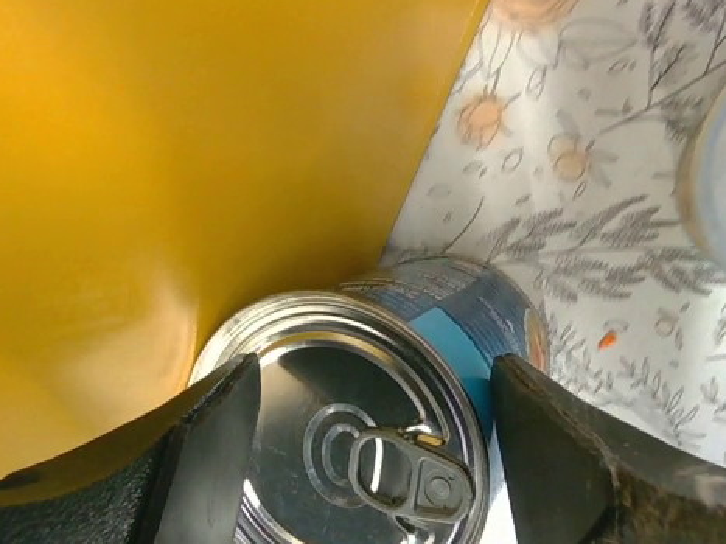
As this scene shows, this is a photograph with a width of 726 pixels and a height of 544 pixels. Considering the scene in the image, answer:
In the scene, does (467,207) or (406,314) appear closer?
(406,314)

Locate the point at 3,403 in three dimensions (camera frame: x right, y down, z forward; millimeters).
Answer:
(-66, 24, 111)

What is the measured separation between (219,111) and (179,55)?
0.059 feet

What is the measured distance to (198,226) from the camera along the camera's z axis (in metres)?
0.136

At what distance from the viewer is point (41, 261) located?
0.103 metres

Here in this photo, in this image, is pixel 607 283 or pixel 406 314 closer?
pixel 406 314

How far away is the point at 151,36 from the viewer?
102mm

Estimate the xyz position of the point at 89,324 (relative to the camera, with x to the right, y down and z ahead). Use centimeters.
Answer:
(-5.4, 1.0, 12.1)

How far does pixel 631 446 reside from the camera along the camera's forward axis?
0.086 meters

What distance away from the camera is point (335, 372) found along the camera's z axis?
0.491 feet

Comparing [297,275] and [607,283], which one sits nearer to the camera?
[297,275]

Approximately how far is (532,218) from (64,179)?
17.3 centimetres

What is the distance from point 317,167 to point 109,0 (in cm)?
8.6

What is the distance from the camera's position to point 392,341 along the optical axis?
0.466 feet

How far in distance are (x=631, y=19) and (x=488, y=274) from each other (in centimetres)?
10.1

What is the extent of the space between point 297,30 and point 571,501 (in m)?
0.109

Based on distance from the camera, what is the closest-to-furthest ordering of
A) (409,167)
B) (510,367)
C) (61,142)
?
(61,142), (510,367), (409,167)

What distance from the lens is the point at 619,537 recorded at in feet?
0.233

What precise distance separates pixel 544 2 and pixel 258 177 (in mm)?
138

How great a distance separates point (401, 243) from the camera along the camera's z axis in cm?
25.3

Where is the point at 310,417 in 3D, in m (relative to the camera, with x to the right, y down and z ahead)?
(-0.013, 0.037, 0.153)

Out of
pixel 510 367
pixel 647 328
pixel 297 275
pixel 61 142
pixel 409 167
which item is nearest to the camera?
pixel 61 142

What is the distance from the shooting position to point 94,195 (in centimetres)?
10.7
